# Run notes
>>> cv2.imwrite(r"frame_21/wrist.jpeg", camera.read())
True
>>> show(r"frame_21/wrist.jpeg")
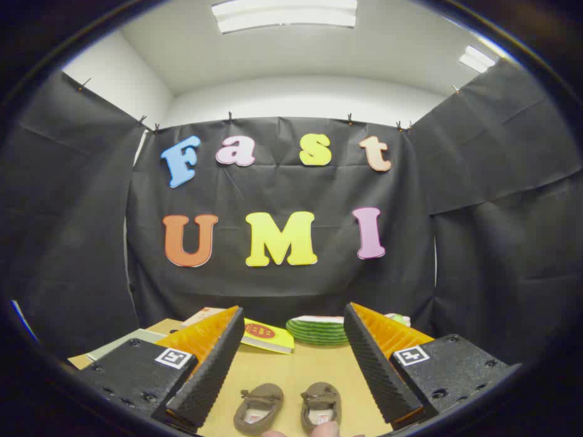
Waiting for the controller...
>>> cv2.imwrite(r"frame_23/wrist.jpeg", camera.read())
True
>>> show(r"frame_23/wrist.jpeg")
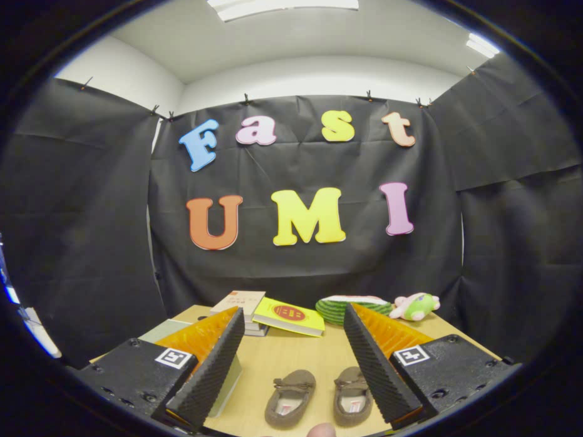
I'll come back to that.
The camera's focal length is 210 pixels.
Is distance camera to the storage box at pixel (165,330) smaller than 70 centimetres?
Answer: Yes
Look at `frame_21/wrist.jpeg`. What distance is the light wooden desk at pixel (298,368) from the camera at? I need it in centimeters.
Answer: Maybe 46.1 centimetres.
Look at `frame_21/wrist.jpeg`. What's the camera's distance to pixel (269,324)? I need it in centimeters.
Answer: Maybe 85.0 centimetres.
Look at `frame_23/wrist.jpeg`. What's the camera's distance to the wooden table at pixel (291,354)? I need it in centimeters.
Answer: Somewhere near 47.8 centimetres.
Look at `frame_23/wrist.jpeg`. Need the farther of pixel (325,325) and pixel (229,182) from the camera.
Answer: My answer is pixel (229,182).
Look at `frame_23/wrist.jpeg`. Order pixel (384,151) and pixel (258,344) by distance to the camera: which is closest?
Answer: Closer: pixel (258,344)
